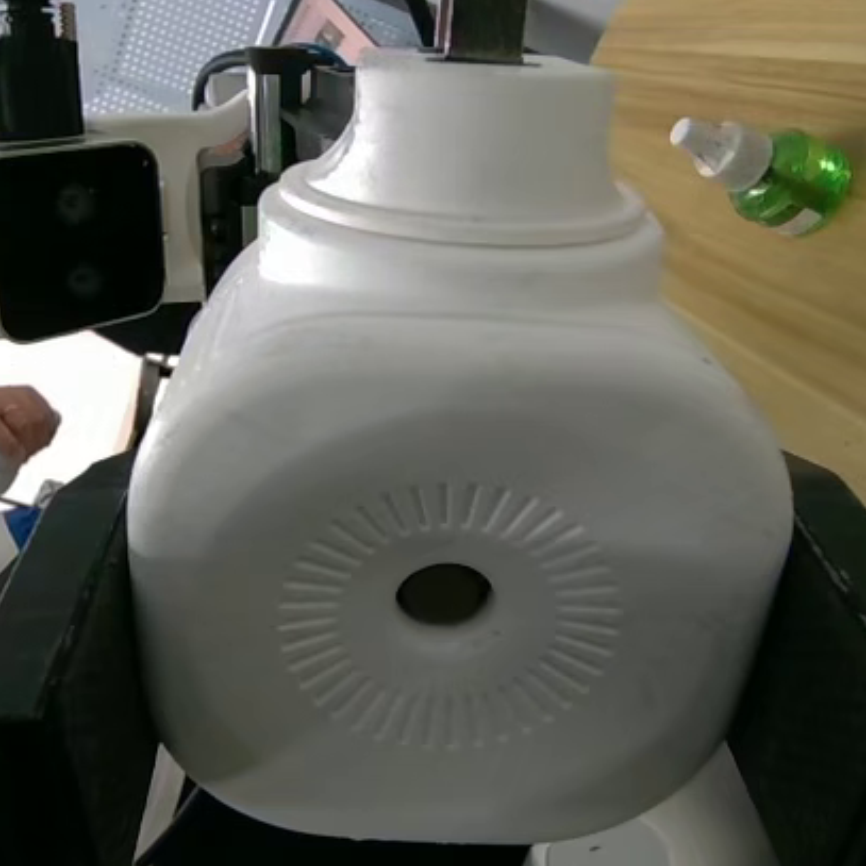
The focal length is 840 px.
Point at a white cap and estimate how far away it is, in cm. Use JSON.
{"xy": [730, 156], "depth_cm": 38.0}
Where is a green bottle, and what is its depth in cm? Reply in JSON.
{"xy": [788, 179], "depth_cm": 38.4}
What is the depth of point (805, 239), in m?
0.406
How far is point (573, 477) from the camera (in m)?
0.066
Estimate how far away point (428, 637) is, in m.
0.075
